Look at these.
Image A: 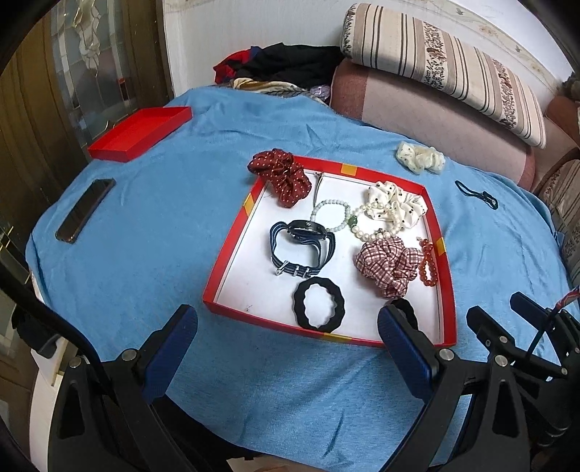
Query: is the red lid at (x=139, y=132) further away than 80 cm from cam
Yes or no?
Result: no
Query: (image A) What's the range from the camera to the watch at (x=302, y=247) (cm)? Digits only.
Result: 26
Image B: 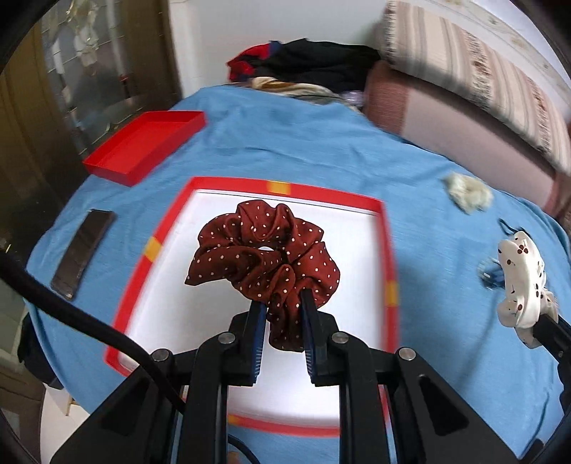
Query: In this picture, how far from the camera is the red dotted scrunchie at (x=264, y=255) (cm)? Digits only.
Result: 11
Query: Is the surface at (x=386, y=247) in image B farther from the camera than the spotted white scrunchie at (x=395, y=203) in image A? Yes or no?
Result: no
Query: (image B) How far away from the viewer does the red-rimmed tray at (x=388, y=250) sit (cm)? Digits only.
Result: 22
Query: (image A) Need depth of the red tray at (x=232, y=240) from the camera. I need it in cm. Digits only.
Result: 25
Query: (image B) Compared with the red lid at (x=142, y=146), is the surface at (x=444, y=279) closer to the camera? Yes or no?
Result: yes
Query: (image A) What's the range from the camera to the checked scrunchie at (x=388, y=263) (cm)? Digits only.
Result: 22
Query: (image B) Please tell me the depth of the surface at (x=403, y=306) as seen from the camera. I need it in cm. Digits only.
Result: 21
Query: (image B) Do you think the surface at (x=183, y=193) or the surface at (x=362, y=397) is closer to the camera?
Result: surface at (x=362, y=397)
